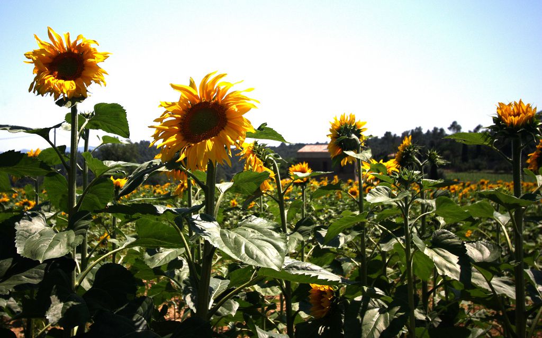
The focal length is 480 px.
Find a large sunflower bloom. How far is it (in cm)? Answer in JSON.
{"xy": [203, 122], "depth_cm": 114.6}
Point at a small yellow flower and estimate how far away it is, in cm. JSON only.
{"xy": [65, 66], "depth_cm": 140.6}
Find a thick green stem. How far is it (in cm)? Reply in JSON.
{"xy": [286, 232], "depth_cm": 154.4}
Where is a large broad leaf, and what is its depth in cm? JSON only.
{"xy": [246, 241], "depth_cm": 95.0}
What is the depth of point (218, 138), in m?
1.121
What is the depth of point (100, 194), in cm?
125.7
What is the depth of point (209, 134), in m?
1.128
